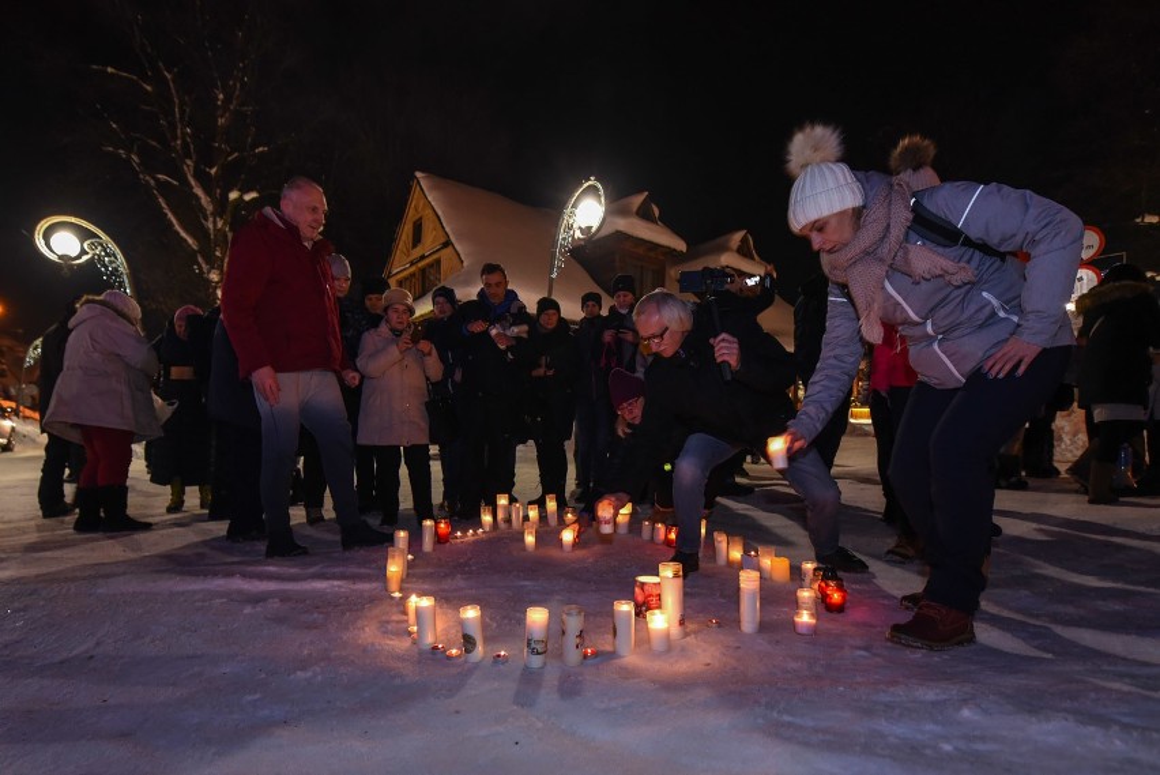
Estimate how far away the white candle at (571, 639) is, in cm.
247.3
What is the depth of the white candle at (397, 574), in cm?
341.8
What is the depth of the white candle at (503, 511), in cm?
536.7
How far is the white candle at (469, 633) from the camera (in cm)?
250.6
